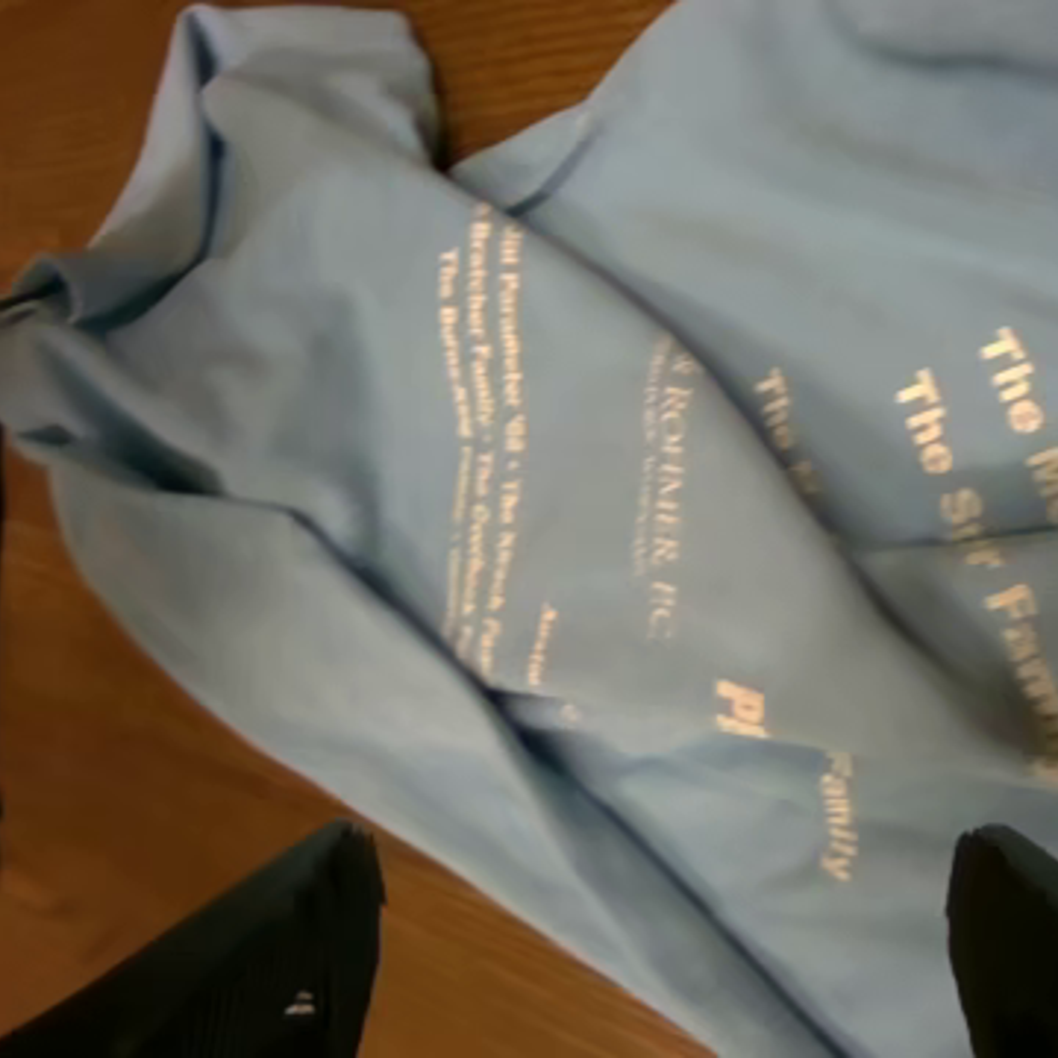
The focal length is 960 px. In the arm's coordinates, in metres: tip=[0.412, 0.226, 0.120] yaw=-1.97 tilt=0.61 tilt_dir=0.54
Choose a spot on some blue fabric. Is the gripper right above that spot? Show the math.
Blue fabric: pixel (700, 483)
Where the gripper would land: (932, 660)
Gap right in the picture ≈ -0.054 m
Gap up in the picture ≈ 0.034 m
Picture right, in the arm's axes = (cos(yaw), sin(yaw)) = (cos(-1.97), sin(-1.97)) = (-0.389, -0.921)
Picture up, in the arm's axes = (-sin(yaw), cos(yaw)) = (0.921, -0.389)
Move = gap right · picture right + gap up · picture up = -0.054 · (-0.389, -0.921) + 0.034 · (0.921, -0.389) = (0.052, 0.037) m
New position = tip + move = (0.412, 0.226) + (0.052, 0.037) = (0.464, 0.263) m
Length of the move = √(0.052² + 0.037²) = 0.064 m
Lined up (within 0.02 m)? 0.064 ≥ 0.02, so no
